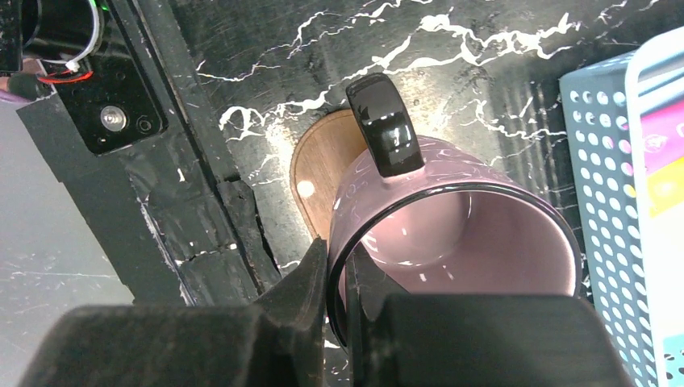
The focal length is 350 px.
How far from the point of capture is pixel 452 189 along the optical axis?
113 mm

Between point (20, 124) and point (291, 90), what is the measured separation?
0.228 m

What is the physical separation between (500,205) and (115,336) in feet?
0.552

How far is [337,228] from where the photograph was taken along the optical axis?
0.445 ft

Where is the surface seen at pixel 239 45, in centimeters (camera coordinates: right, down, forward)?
(-7.9, -11.6, 26.6)

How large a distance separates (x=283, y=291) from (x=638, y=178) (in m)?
0.229

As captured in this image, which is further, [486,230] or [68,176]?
[68,176]

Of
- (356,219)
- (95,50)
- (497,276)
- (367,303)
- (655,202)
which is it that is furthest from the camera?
(655,202)

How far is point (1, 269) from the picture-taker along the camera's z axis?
0.326 meters

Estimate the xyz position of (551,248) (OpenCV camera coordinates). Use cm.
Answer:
(8.1, 2.0, 13.4)

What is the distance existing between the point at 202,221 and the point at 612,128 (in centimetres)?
31.4

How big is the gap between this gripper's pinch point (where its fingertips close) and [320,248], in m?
0.026

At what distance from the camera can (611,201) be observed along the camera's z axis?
24.1 centimetres

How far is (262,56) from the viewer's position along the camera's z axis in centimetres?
26.8

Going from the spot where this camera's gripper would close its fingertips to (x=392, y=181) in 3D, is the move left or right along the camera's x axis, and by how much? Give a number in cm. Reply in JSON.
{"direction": "right", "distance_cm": 2.0}

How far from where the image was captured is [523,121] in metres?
0.277

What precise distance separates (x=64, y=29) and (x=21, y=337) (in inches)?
12.25

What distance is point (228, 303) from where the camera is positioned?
1.096 ft

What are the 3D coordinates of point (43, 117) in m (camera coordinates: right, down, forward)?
(-0.246, -0.066, 0.285)

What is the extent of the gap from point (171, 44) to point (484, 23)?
23.8 cm

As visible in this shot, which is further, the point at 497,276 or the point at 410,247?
the point at 410,247

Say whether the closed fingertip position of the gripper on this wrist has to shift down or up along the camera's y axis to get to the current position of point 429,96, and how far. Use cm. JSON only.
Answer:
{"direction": "up", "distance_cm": 9.8}

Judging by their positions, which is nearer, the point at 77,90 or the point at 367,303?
the point at 367,303

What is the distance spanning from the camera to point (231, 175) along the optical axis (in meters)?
0.300

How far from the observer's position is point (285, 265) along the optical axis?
319 millimetres

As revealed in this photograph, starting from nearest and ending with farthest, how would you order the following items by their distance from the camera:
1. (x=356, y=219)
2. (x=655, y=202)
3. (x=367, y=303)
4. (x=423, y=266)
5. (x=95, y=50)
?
(x=367, y=303) → (x=356, y=219) → (x=423, y=266) → (x=95, y=50) → (x=655, y=202)

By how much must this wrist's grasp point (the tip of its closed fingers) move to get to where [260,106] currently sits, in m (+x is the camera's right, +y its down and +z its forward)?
(-0.064, -0.091, 0.130)
